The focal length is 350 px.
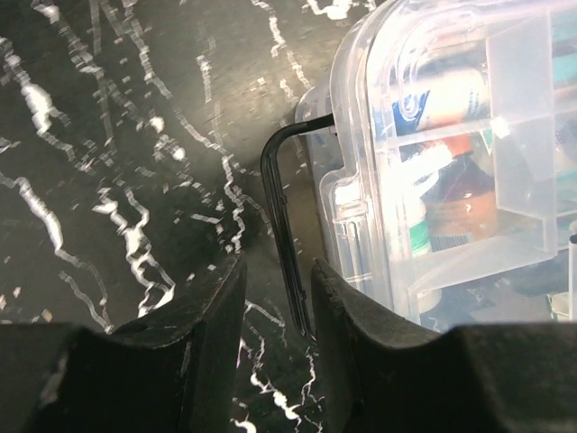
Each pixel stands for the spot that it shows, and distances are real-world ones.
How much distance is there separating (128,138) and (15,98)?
0.07 meters

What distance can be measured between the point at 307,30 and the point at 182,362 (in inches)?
8.40

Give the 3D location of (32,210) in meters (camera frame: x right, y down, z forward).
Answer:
(-0.156, -0.005, 0.218)

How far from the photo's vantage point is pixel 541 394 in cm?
3.0

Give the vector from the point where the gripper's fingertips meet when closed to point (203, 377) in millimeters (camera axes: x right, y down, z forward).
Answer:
(-15, 15, -74)

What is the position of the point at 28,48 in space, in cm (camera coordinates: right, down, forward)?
(-14.6, -9.8, 20.1)

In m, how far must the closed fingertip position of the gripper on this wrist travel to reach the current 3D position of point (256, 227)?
0.09

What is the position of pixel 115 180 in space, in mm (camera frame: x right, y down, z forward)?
(-104, -24, 221)

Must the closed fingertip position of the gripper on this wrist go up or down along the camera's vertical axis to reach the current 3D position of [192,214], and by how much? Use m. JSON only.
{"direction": "up", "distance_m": 0.022}

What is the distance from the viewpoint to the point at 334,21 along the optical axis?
21.8 cm

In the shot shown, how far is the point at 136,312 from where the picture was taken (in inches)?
9.41

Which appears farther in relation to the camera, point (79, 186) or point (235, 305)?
point (79, 186)

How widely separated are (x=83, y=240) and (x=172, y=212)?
0.196 feet

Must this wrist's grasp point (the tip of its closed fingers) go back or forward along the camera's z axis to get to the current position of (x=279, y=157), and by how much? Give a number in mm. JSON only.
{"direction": "forward", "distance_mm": 81}

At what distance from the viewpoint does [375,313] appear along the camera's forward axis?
8.6 centimetres

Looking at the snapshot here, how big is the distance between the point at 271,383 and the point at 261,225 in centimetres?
12.1

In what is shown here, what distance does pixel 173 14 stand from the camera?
0.677ft

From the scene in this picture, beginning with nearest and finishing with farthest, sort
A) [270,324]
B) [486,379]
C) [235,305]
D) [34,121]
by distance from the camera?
[486,379], [235,305], [34,121], [270,324]

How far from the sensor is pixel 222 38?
212mm

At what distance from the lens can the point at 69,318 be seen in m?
0.23

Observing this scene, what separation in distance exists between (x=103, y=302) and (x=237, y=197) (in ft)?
0.38

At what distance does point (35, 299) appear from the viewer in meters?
0.23

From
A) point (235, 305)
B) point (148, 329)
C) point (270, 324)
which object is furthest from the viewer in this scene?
point (270, 324)

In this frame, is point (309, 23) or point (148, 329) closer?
point (148, 329)

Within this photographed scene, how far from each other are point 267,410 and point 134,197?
0.605 feet

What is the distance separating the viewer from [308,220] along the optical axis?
24.1 cm
